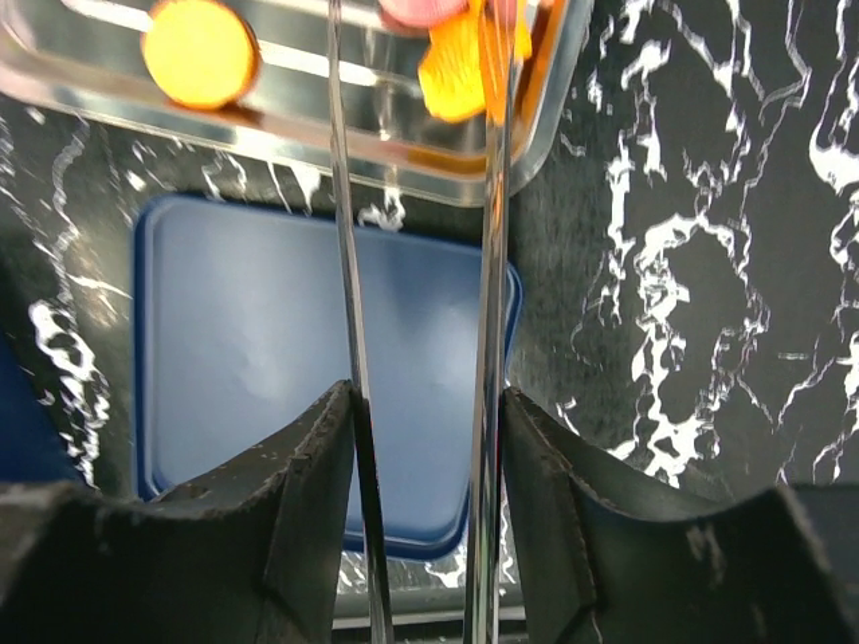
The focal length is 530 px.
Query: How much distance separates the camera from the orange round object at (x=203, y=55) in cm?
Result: 21.5
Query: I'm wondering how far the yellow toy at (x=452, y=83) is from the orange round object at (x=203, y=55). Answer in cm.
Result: 10.4
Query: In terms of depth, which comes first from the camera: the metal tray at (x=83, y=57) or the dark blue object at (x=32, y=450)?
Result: metal tray
